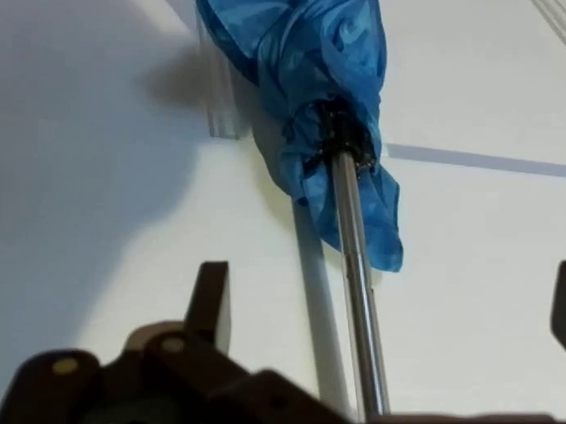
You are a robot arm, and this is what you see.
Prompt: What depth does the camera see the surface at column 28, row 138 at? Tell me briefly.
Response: Maybe 12.0 inches.

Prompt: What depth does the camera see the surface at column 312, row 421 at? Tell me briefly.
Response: Maybe 3.4 inches.

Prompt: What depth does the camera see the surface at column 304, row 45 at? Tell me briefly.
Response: Maybe 12.8 inches.

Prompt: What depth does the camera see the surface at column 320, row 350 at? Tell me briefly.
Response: Maybe 10.4 inches.

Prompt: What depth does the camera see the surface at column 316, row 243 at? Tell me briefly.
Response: Maybe 12.1 inches.

